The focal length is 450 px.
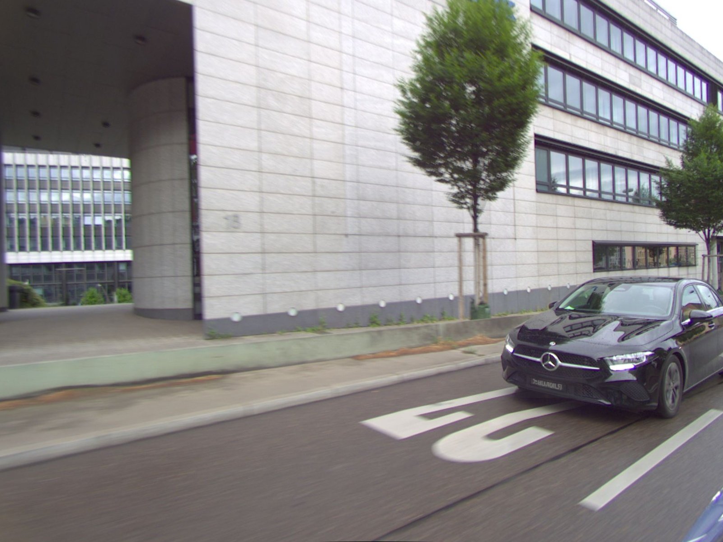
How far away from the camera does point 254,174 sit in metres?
11.3

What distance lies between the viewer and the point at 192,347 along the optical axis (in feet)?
30.7

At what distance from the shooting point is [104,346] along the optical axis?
9615 mm

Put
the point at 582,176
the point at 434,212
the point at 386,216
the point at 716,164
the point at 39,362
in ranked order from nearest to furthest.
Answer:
the point at 39,362
the point at 386,216
the point at 434,212
the point at 716,164
the point at 582,176

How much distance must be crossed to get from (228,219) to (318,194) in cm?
261

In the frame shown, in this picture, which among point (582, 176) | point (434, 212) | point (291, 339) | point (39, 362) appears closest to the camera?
point (39, 362)

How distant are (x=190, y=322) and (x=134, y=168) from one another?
18.6 feet

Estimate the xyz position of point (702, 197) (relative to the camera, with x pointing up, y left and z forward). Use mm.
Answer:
(2966, -14326, 18285)

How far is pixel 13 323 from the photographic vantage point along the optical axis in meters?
13.7

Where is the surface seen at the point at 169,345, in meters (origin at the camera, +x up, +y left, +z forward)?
(-1.51, 4.04, 9.66)

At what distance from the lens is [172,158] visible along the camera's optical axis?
14405mm

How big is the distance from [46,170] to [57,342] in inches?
3071

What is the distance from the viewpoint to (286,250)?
38.6 feet

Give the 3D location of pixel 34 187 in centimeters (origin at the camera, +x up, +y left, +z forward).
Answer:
(1277, 5176, 7279)

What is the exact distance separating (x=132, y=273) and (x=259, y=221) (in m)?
7.10

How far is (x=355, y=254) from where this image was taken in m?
13.0

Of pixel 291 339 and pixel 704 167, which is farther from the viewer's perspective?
pixel 704 167

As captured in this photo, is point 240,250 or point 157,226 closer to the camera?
point 240,250

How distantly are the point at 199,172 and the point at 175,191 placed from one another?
4385 millimetres

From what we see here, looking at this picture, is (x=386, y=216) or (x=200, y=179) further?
(x=386, y=216)

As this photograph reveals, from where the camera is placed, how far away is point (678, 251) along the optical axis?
27027mm

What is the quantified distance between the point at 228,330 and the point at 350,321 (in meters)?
3.50

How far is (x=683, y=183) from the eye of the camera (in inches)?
755
